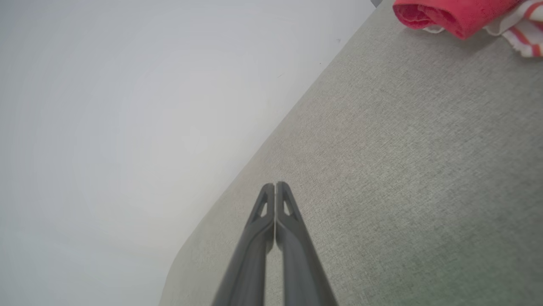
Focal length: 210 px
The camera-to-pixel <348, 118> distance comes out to 23.2 cm.
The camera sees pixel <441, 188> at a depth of 13.2 cm.
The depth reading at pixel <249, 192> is 35.7 cm.
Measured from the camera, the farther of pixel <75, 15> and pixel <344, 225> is pixel <75, 15>.
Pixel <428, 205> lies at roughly 13.4 cm from the camera.
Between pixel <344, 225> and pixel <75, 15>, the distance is 52.5 cm.
